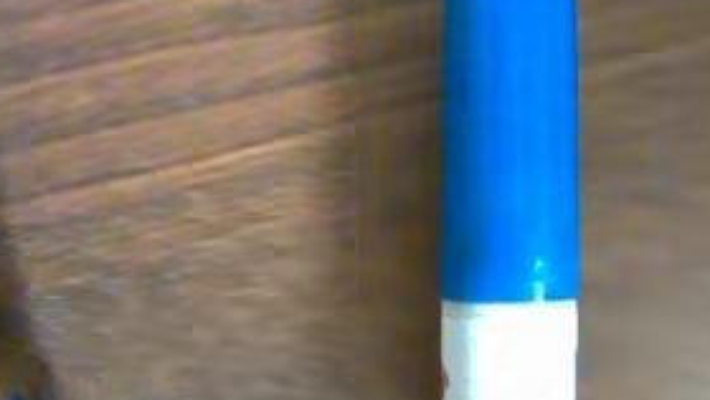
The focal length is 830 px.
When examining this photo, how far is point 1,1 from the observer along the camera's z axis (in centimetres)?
11.0

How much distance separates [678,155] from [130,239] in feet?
0.227

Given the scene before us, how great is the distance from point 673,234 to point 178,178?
0.062 m

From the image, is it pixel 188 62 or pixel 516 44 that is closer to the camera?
pixel 516 44

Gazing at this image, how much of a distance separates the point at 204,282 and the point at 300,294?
1.2 cm

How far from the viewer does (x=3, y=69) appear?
0.360 ft

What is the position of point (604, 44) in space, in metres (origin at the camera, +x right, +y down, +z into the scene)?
(0.031, -0.020, 0.100)

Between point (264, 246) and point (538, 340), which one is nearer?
point (538, 340)

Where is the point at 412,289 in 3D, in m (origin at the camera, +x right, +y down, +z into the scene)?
(0.007, 0.011, 0.103)

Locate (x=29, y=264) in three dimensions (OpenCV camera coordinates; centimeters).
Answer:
(-3.9, 0.8, 11.0)

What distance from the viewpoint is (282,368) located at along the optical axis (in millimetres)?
107

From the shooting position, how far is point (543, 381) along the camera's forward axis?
0.275 ft

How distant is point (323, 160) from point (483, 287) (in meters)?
0.029

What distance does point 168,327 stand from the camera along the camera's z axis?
0.355 feet

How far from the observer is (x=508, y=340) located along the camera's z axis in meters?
0.084

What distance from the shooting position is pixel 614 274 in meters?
0.101

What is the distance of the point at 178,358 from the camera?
0.108 meters

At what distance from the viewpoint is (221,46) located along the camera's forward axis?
107 mm

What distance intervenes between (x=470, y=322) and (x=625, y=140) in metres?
0.033

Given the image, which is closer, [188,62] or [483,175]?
[483,175]

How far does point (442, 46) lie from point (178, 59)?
0.032m
